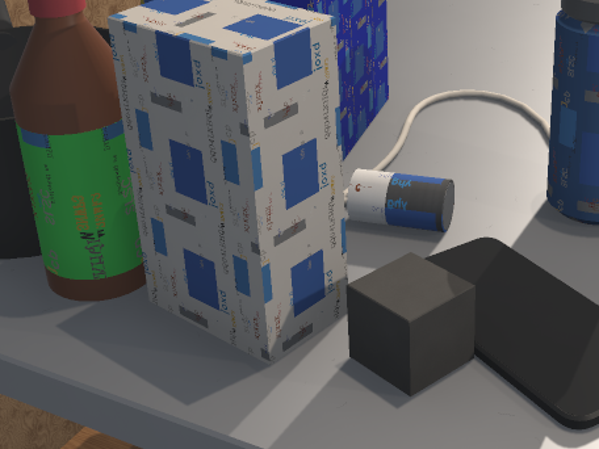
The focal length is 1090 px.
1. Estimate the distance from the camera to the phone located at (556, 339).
56.0 centimeters
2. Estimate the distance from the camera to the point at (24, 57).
58.1 centimeters
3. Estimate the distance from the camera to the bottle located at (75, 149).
58.3 centimeters
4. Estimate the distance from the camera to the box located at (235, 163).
51.8 centimeters
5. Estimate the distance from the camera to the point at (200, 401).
54.7 centimeters
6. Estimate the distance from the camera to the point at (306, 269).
56.6 centimeters
